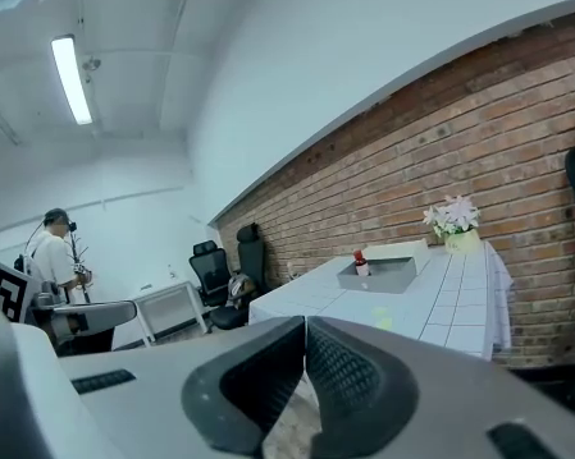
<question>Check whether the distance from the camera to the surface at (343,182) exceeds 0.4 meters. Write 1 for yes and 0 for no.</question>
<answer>1</answer>
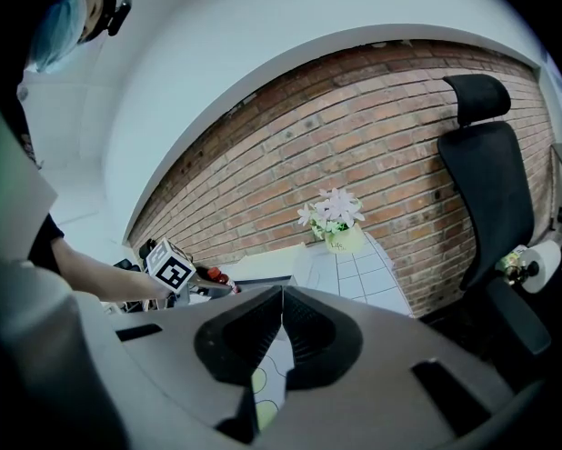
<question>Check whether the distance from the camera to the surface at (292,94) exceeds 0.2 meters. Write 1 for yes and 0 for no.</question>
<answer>1</answer>
